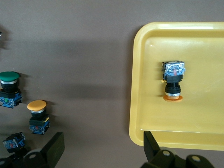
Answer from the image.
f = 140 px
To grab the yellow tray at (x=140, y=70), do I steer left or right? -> right
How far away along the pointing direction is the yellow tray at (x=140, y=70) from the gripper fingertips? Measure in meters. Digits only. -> 0.108
